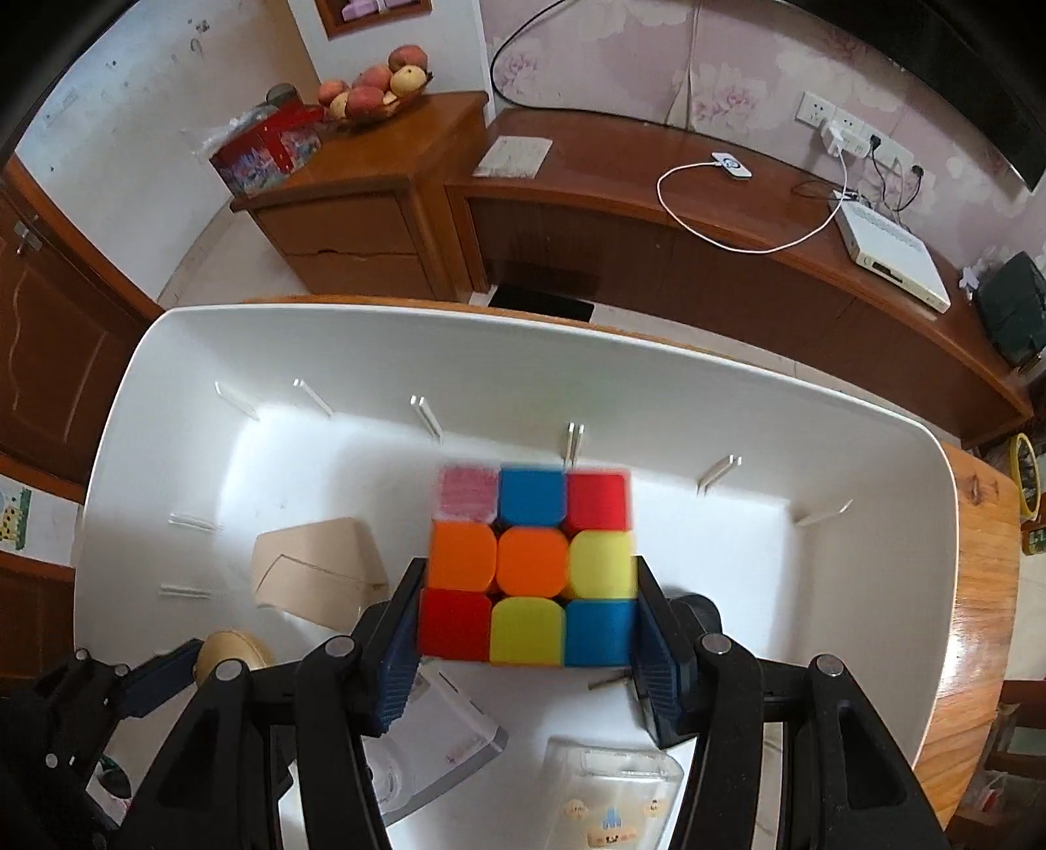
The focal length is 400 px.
Q1. What's the multicoloured puzzle cube's width?
A1. 2.2 in

Q2. Camera-to-multicoloured puzzle cube range?
A2. 4.0 in

